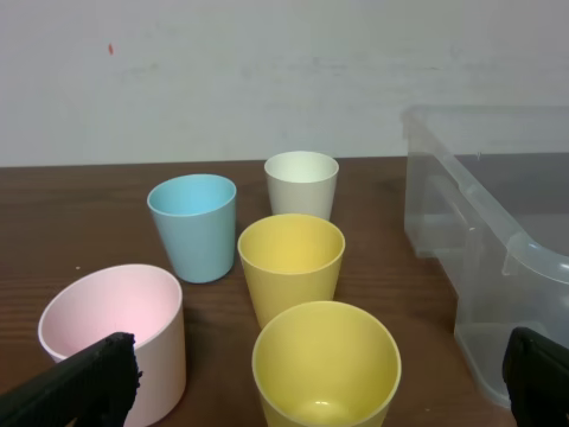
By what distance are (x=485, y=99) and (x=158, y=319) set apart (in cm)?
54.4

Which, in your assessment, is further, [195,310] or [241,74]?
[241,74]

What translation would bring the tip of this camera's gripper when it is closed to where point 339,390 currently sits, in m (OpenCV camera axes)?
(0.029, 0.080, 0.149)

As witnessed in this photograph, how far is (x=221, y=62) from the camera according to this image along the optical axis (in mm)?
529

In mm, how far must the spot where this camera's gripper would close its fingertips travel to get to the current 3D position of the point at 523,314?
172

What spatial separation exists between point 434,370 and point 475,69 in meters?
0.449

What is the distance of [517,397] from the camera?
0.075m

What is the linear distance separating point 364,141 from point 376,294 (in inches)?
12.26

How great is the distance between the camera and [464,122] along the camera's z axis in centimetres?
37.8

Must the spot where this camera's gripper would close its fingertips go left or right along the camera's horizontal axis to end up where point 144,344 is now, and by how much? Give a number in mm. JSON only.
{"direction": "left", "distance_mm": 81}

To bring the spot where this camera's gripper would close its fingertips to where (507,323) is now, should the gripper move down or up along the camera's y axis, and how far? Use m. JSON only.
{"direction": "down", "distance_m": 0.032}

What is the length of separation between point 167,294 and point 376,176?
38.0 centimetres

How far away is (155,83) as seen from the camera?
0.543 m

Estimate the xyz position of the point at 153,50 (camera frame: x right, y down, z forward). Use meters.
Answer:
(-0.172, -0.216, 0.521)

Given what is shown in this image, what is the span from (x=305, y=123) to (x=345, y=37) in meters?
0.132

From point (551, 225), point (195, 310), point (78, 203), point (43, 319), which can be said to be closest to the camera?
point (43, 319)

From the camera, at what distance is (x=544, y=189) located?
0.424 metres

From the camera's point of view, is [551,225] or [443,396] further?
[551,225]

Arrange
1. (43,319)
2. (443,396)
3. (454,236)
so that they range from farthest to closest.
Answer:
(454,236) > (443,396) > (43,319)

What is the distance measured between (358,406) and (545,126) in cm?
34.4

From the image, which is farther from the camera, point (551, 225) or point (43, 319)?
point (551, 225)

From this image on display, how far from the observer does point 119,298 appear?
266mm

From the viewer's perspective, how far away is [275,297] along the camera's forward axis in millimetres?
265

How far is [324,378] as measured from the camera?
24.4 cm

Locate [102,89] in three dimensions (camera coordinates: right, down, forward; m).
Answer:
(-0.249, -0.170, 0.546)

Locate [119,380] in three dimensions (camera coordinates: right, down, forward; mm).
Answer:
(-38, 38, 90)

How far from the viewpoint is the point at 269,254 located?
0.314 meters
